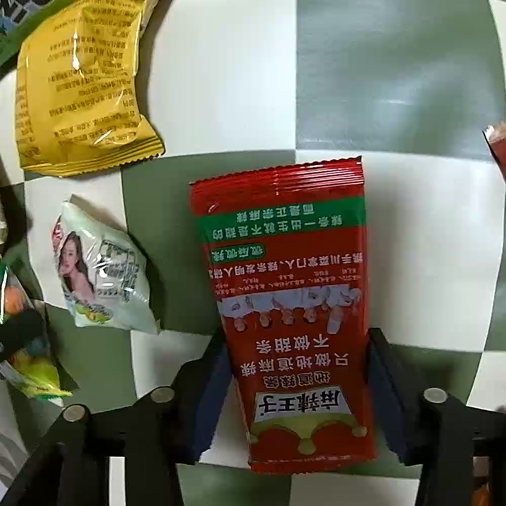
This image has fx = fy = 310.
<question>Laying a cloth over one half of the frame, left or right, which half leaves the part of the checkered cloth at [391, 63] covered?
(A) right (B) left</question>
<answer>(A) right</answer>
<question>If the yellow packet at [82, 83] is tapped gently on its left side as the camera sees it, so it shifts a bit, are the red spicy-strip packet at [290, 275] and the yellow packet at [82, 83] further apart or closer together afterwards?
(A) closer together (B) further apart</question>
<answer>(A) closer together</answer>
<question>Suppose a robot drags the checkered cloth at [391, 63] a little to the left. Relative to the image, is that away from the centre or toward the centre?
(A) away from the centre (B) toward the centre</question>
<answer>(B) toward the centre</answer>
<question>Sweeping your gaze up the frame from its lower edge, which would you notice first, the yellow packet at [82, 83] or the red spicy-strip packet at [290, 275]?
(A) the red spicy-strip packet (B) the yellow packet</question>
<answer>(A) the red spicy-strip packet</answer>
<question>Seen from the camera, does reaching the red spicy-strip packet at [290, 275] from its right put the hand between the yellow packet at [82, 83] and the red spicy-strip packet at [290, 275]?
(A) no (B) yes</question>
<answer>(A) no</answer>
